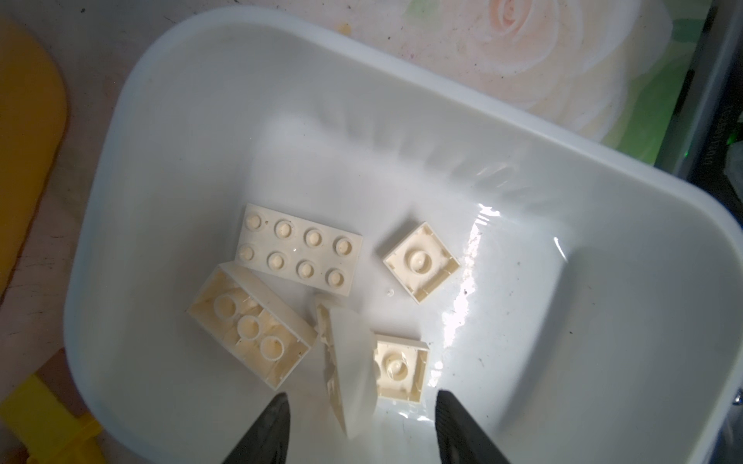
### Which edge of the photo, left or right, is the white tub at <133, 168> nearer to?
left

### Of the two upright gridlines in a rule-of-thirds overlay, which one, right or left, is more distant from the white tub at <133, 168>?
right

